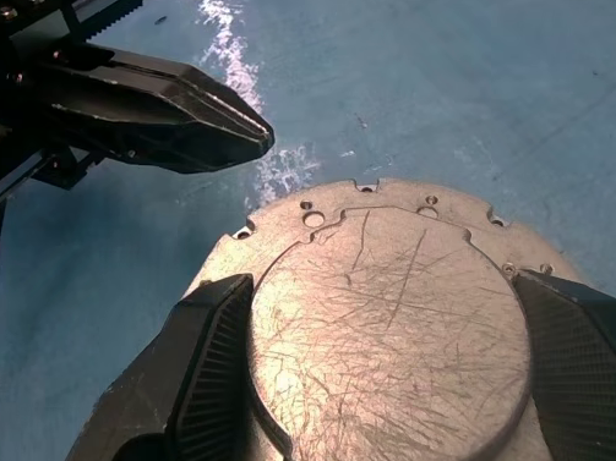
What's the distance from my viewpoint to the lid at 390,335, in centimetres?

It's about 9.1 cm away.

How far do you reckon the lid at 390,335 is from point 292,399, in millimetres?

22 mm

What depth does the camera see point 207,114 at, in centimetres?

I'd estimate 13.4 cm.

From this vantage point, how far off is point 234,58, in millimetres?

Its depth is about 254 mm.

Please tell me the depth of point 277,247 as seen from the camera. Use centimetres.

Approximately 11.3 cm.

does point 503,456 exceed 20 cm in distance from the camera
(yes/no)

no

